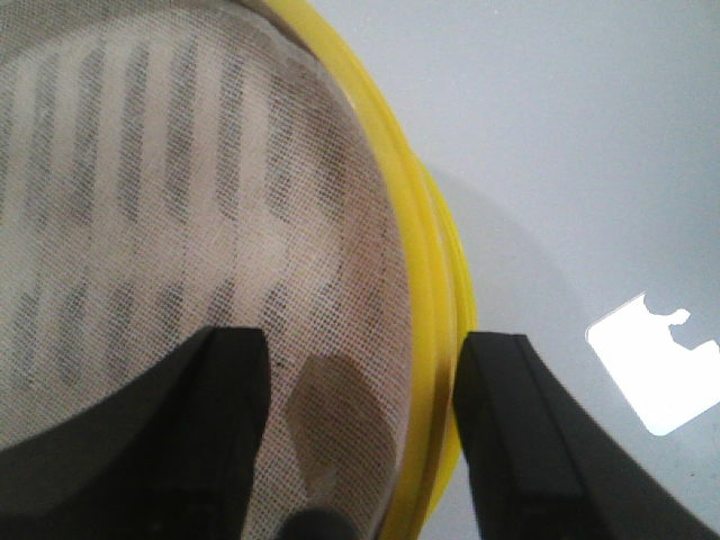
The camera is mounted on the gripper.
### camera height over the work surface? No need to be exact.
about 0.24 m

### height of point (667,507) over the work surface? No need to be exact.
about 0.17 m

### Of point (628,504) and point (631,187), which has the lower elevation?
point (631,187)

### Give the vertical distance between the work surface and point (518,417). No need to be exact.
about 0.16 m

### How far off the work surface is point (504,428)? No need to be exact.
about 0.16 m

